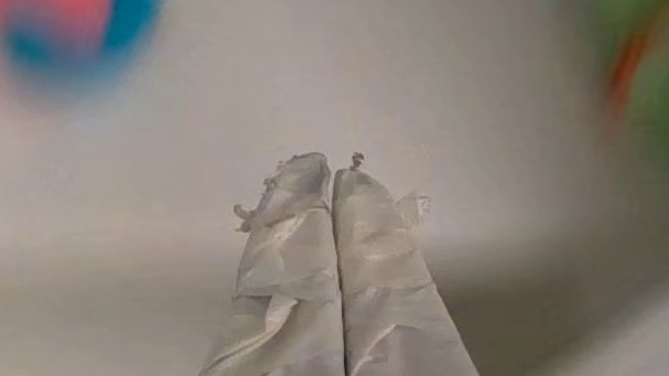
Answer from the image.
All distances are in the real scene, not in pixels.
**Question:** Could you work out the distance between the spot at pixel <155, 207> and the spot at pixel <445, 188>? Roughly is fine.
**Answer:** ~18 centimetres

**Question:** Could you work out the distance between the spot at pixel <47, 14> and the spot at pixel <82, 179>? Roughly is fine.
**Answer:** ~11 centimetres

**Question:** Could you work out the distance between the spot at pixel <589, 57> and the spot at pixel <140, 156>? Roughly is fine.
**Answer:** ~36 centimetres

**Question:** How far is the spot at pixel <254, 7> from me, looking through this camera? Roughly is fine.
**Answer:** ~53 centimetres

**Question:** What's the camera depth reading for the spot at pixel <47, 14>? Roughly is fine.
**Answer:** ~43 centimetres

